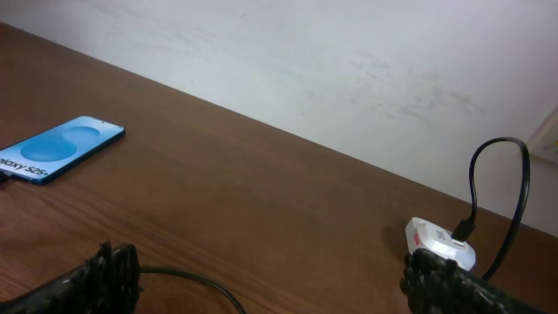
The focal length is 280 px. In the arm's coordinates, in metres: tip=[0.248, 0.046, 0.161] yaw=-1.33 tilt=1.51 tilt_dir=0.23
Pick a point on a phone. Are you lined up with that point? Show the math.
Phone: pixel (41, 157)
Where the gripper would land if it went straight down: below the image
Error right in the image ≈ -0.251 m
Error up in the image ≈ 0.226 m
Image right, in the arm's axes = (cos(yaw), sin(yaw)) = (cos(-1.33), sin(-1.33)) = (0.238, -0.971)
Image up, in the arm's axes = (-sin(yaw), cos(yaw)) = (0.971, 0.238)
Move = error right * image right + error up * image up = -0.251 * (0.238, -0.971) + 0.226 * (0.971, 0.238) = (0.160, 0.298) m
Target = tip + move = (0.248, 0.046) + (0.160, 0.298) = (0.408, 0.344) m
Length of the move = sqrt(0.160^2 + 0.298^2) = 0.338 m
Lined up (within 0.02 m)? 0.338 >= 0.02, so no
